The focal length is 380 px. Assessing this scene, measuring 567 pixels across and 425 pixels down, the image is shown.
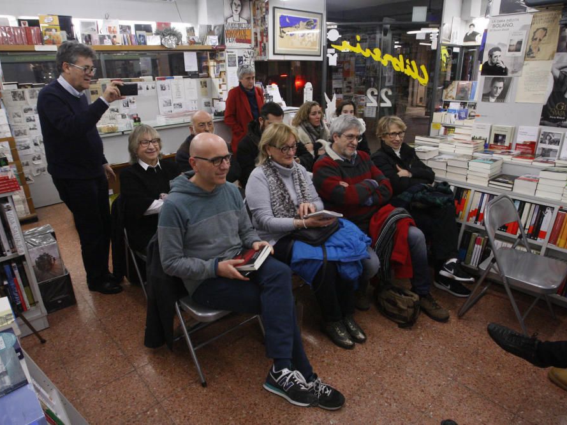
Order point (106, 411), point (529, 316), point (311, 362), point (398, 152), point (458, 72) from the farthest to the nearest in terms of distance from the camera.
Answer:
point (458, 72) → point (398, 152) → point (529, 316) → point (311, 362) → point (106, 411)

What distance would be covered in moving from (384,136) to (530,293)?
166 cm

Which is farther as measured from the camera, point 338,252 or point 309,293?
point 309,293

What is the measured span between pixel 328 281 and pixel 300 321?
1.21 feet

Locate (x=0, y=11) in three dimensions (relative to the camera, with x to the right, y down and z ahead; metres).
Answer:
(-3.35, -2.38, 4.35)

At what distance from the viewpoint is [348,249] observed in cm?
230

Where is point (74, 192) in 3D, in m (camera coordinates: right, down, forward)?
(-1.52, -0.14, 2.69)

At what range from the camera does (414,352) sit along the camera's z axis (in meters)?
2.38

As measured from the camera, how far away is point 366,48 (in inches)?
255

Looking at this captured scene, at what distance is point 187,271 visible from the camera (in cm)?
188

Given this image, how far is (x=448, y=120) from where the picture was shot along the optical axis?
684 centimetres

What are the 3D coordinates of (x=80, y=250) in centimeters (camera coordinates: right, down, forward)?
(-206, 39, 376)

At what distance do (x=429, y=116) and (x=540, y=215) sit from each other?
4140 millimetres

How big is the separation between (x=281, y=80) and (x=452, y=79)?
371cm

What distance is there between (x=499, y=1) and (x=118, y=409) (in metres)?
4.12

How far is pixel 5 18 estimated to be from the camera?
427 centimetres

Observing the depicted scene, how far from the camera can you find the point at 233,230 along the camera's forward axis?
6.95 ft

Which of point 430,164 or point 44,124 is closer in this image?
point 44,124

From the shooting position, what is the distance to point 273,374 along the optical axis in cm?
201

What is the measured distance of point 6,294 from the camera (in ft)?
7.86

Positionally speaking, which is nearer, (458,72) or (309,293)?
(309,293)

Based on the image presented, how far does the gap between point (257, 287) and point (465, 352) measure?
140 cm

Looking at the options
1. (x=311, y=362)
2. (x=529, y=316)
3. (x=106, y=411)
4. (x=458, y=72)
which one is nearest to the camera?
(x=106, y=411)
